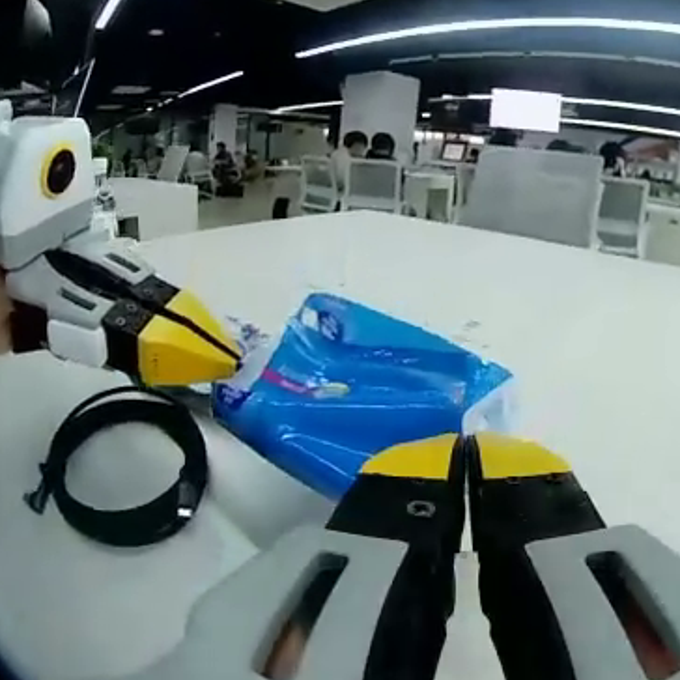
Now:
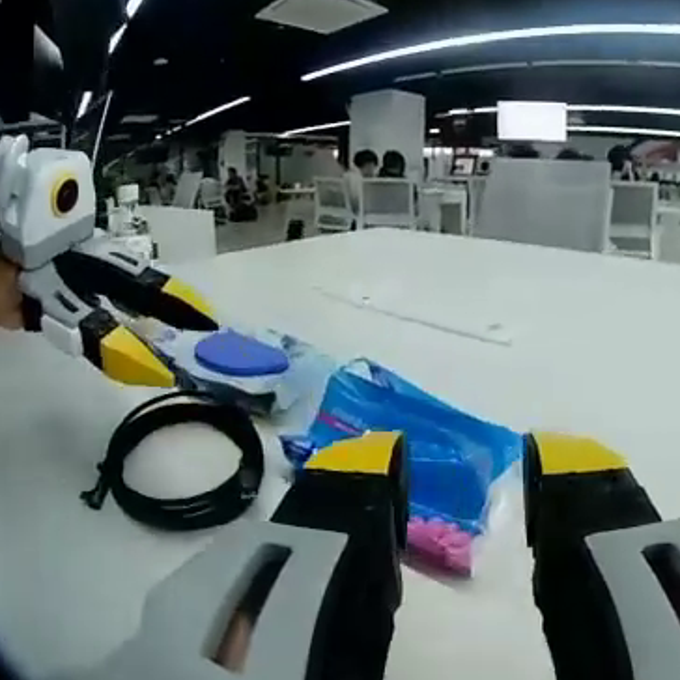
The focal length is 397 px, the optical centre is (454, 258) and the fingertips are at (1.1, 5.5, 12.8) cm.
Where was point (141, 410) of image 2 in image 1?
[86, 405]
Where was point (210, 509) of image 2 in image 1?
[148, 523]
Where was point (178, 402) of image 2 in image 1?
[127, 398]
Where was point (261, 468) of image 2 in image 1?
[204, 479]
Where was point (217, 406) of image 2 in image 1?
[167, 404]
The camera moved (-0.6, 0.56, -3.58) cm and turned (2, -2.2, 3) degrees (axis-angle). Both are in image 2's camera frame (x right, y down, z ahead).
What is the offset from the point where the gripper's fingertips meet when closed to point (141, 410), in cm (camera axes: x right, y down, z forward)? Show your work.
Same point in image 1: (86, 405)
Lens distortion: too large to triangulate
Depth ≈ 21.0 cm
Right of the camera ≈ -23.4 cm
Down from the camera ≈ 11.3 cm
From the fingertips = (right, down, depth) − fingertips = (-23.4, 11.3, 21.0) − (1.1, 5.5, 12.8) = (-24.5, 5.8, 8.2) cm
Between the fingers? no
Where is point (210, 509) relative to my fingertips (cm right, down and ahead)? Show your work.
Same point in image 1: (148, 523)
Lens distortion: too large to triangulate
Depth ≈ 15.3 cm
Right of the camera ≈ -13.4 cm
Down from the camera ≈ 13.7 cm
From the fingertips = (right, down, depth) − fingertips = (-13.4, 13.7, 15.3) − (1.1, 5.5, 12.8) = (-14.5, 8.2, 2.5) cm
Between the fingers? no
